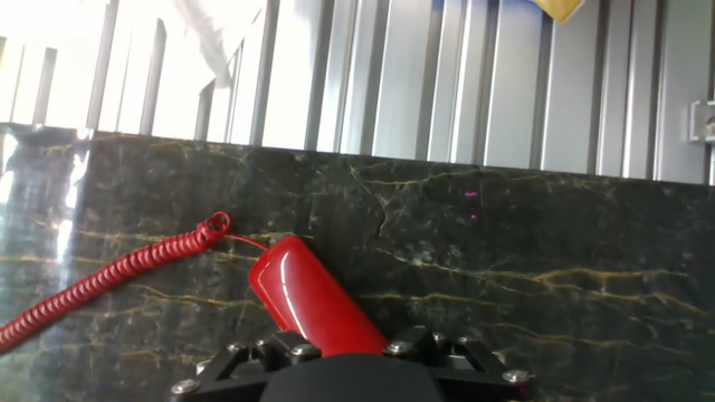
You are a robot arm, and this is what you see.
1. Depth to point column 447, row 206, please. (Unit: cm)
35.7
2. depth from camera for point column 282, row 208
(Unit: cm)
36.0
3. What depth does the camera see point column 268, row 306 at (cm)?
32.9
